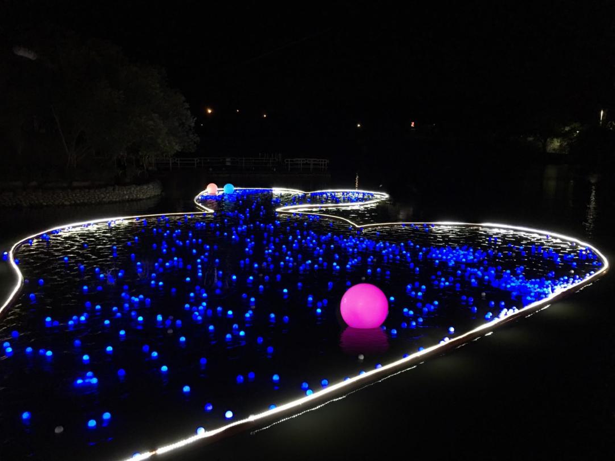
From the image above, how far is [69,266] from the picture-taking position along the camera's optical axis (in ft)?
28.5

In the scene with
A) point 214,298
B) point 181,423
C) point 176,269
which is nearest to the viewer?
point 181,423

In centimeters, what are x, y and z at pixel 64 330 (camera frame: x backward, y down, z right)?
(-592, 123, -299)

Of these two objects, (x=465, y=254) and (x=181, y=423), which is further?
(x=465, y=254)

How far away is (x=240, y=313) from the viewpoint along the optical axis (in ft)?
21.8

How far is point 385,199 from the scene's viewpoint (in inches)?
748

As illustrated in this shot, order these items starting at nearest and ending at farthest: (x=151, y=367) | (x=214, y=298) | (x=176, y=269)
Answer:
(x=151, y=367) → (x=214, y=298) → (x=176, y=269)

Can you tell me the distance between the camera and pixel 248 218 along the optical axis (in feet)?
47.3

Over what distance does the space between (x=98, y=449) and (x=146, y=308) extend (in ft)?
10.3

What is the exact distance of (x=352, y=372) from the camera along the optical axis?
4.95m

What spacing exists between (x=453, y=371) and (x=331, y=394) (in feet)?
4.46

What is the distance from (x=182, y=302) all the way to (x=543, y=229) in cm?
1013

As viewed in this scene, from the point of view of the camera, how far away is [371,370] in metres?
4.98

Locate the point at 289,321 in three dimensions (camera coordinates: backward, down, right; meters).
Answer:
(-6.37, 1.20, -0.23)

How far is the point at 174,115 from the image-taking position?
21.1 metres

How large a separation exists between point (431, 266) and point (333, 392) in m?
5.16

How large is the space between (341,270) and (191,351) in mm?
3938

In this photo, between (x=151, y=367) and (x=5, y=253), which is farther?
(x=5, y=253)

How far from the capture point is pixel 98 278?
8053mm

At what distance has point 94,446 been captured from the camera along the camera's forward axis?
376 centimetres

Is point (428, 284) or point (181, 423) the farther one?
point (428, 284)

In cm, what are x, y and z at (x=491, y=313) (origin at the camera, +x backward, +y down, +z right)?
(-659, 114, 251)

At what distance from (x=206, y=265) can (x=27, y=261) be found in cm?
331
